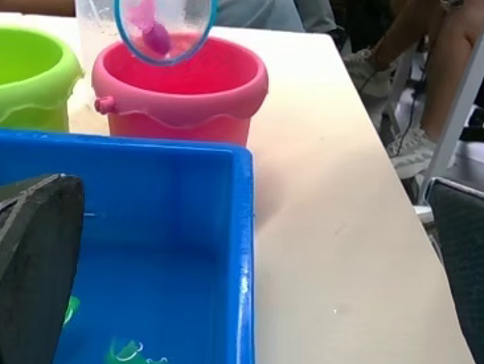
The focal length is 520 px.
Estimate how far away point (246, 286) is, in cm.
20.0
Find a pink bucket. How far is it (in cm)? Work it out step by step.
Location: (206, 97)
Opposite edges: (91, 81), (265, 94)
Size in the image = √((265 - 91)² + (94 - 81)²) = 174 px
True size ≈ 10.5 cm
Distance = focal length × true size / size in the image = 520 × 10.5 / 174 = 31.4 cm
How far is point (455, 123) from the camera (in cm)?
134.8
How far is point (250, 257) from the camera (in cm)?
21.3
